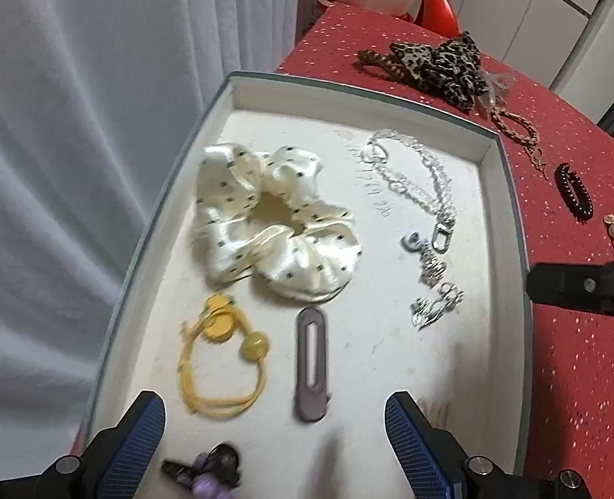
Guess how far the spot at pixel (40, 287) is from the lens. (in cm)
33.0 cm
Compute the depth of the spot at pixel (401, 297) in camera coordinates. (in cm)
18.7 cm
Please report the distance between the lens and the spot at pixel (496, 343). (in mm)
179 mm
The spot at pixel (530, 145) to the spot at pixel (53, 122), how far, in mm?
485 mm
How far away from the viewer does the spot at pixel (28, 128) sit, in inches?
10.0 in
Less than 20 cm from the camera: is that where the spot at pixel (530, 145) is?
no
